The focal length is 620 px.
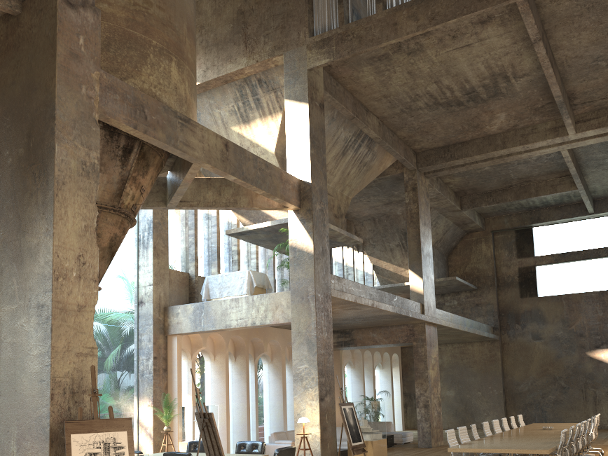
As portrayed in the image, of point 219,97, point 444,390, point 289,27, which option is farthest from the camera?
point 444,390

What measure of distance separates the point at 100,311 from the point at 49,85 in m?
47.4

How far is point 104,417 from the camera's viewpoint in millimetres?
47968

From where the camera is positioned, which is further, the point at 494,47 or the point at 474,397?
the point at 474,397

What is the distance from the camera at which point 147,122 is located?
9.67 meters

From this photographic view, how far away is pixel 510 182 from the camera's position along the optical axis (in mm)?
23530

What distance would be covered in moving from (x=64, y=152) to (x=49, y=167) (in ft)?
0.81

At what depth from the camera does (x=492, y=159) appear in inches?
780

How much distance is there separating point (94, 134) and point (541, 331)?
23.1 metres

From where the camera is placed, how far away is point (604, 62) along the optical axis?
15.5 meters

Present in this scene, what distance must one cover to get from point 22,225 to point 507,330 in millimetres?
23649

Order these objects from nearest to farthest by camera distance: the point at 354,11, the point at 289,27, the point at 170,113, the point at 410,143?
the point at 170,113 < the point at 289,27 < the point at 354,11 < the point at 410,143

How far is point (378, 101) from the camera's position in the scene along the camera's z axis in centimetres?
1695

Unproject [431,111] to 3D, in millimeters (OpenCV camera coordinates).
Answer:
(3510, -3159, 17596)

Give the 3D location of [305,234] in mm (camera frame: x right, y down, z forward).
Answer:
(38, 145, 13226)

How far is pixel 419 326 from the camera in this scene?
749 inches

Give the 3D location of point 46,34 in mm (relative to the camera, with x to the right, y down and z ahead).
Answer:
(-2941, -2179, 7419)

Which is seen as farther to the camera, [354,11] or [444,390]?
[444,390]

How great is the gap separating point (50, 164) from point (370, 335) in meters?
14.4

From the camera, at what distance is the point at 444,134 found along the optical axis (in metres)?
19.1

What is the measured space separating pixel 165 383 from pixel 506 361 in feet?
55.9

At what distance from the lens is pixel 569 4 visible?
1324 cm

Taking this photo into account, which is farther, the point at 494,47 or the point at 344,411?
the point at 494,47
